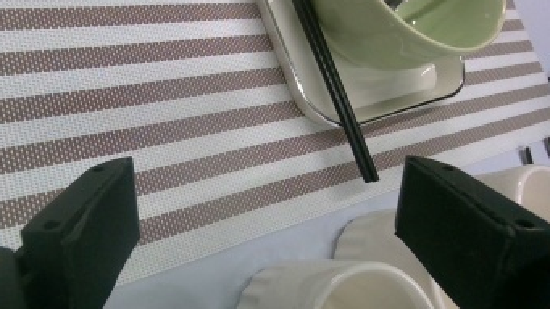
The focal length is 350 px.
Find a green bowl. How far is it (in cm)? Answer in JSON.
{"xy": [444, 24], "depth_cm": 23.0}
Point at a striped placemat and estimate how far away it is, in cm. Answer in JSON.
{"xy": [121, 60], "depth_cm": 18.0}
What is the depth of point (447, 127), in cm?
26.3
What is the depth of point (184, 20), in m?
0.200
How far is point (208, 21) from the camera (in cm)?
20.5
